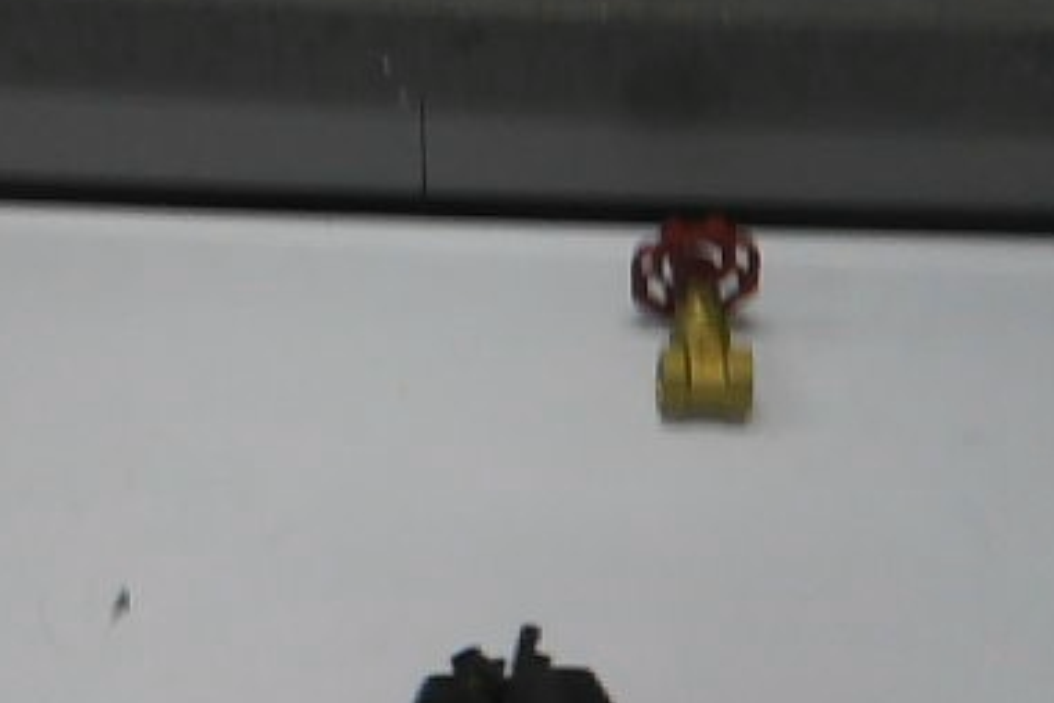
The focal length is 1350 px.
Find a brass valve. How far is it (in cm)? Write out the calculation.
Pixel: (698, 269)
Edges: (695, 222), (695, 416)
Span in pixels = 416 - 222 = 194 px
True span: about 7.7 cm
Distance = focal length * true span / span in pixels = 1350 * 7.7 / 194 = 53.6 cm
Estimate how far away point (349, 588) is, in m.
0.443
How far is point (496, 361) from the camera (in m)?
0.536
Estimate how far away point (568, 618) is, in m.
0.435
